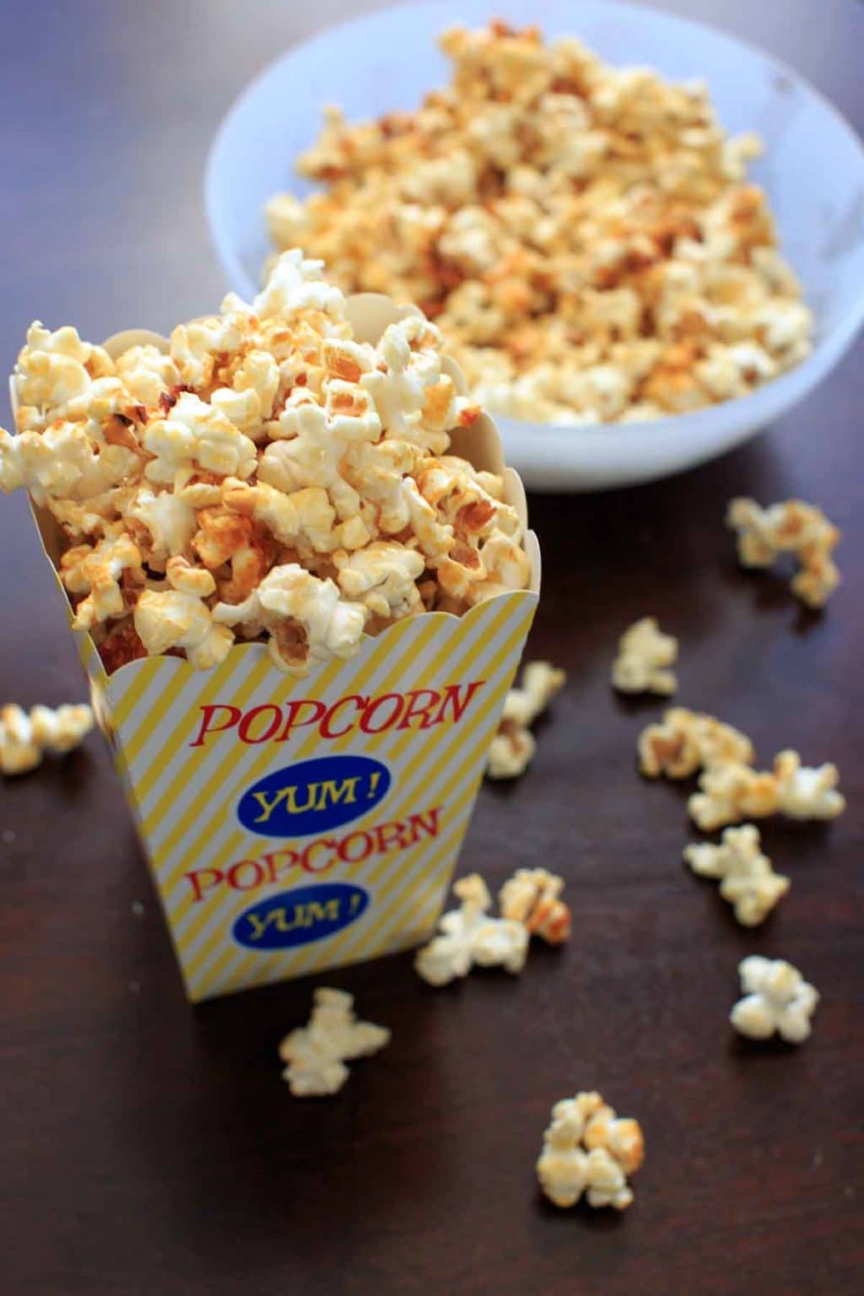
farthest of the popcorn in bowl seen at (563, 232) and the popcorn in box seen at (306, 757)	the popcorn in bowl
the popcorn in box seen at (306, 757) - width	8.8 cm
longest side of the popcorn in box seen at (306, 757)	14.3 cm
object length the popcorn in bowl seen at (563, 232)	16.2 cm
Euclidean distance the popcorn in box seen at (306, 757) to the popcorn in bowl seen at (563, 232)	26.2 cm
